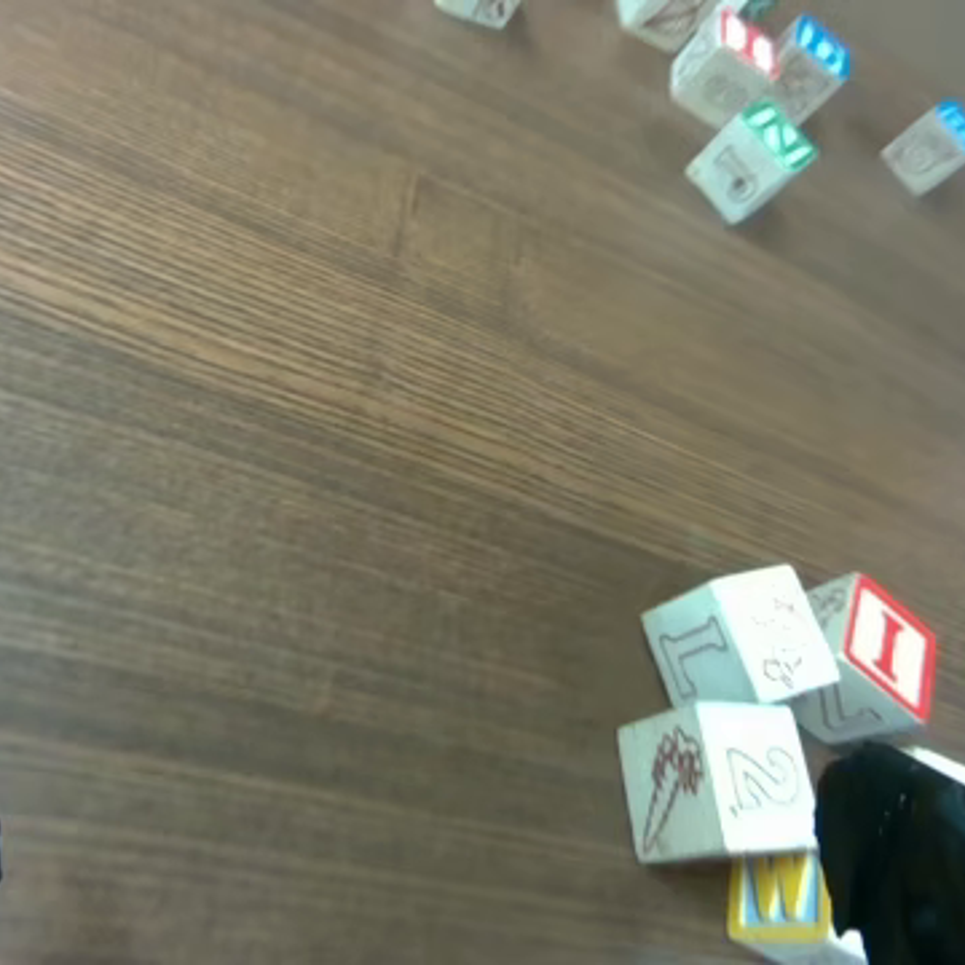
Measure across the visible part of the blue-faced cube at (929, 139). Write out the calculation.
Real size ≈ 3.2 cm
Endpoints: (916, 121), (953, 173)
Size in pixels = √((953 - 916)² + (173 - 121)²) = 64 px
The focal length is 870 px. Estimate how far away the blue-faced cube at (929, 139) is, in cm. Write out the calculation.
Depth = focal length · real size / size in pixels = 870 · 3.2 / 64 = 43.5 cm
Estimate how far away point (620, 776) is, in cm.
20.2
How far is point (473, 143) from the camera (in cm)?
28.2
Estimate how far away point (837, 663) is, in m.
0.213
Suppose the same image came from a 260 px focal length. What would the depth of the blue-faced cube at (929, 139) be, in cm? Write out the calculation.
Depth = focal length · real size / size in pixels = 260 · 3.2 / 64 = 13.0 cm
